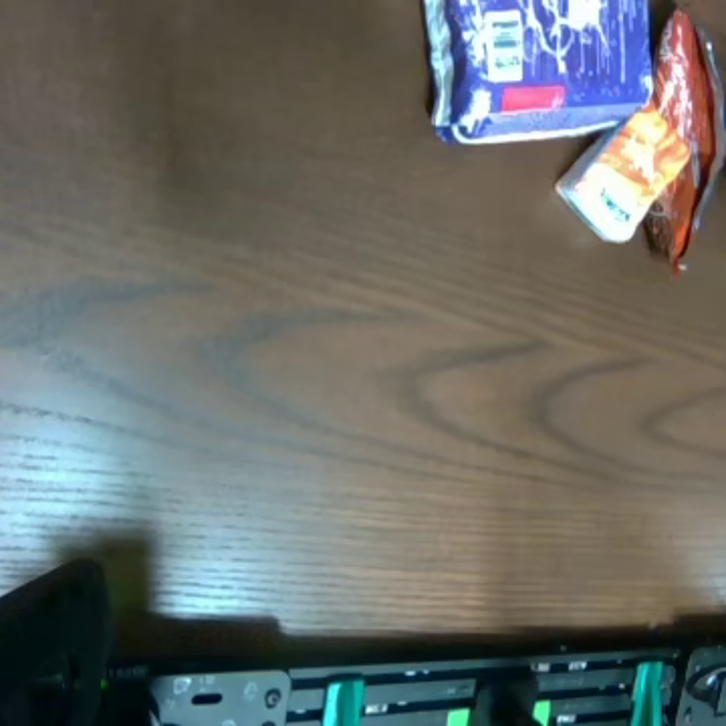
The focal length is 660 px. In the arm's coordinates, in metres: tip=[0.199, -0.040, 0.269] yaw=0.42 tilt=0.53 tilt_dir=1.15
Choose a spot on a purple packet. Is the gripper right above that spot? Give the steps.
Purple packet: pixel (543, 61)
Going straight down, the gripper lands at: (207, 372)
Gap right in the image ~ 0.170 m
Gap up in the image ~ 0.166 m
Image right, in the arm's axes = (cos(yaw), sin(yaw)) = (cos(0.42), sin(0.42)) = (0.913, 0.408)
Image up, in the arm's axes = (-sin(yaw), cos(yaw)) = (-0.408, 0.913)
Move = gap right * image right + gap up * image up = 0.170 * (0.913, 0.408) + 0.166 * (-0.408, 0.913) = (0.087, 0.221) m
New position = tip + move = (0.199, -0.040) + (0.087, 0.221) = (0.286, 0.181) m
Length of the move = sqrt(0.087**2 + 0.221**2) = 0.238 m
Lined up (within 0.02 m)? 0.238 >= 0.02, so no
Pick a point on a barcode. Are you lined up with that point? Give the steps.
Barcode: pixel (507, 31)
Going straight down, the gripper lands at: (207, 372)
Gap right in the image ~ 0.148 m
Gap up in the image ~ 0.178 m
Image right, in the arm's axes = (cos(yaw), sin(yaw)) = (cos(0.42), sin(0.42)) = (0.913, 0.408)
Image up, in the arm's axes = (-sin(yaw), cos(yaw)) = (-0.408, 0.913)
Move = gap right * image right + gap up * image up = 0.148 * (0.913, 0.408) + 0.178 * (-0.408, 0.913) = (0.062, 0.223) m
New position = tip + move = (0.199, -0.040) + (0.062, 0.223) = (0.261, 0.183) m
Length of the move = sqrt(0.062**2 + 0.223**2) = 0.231 m
Lined up (within 0.02 m)? 0.231 >= 0.02, so no
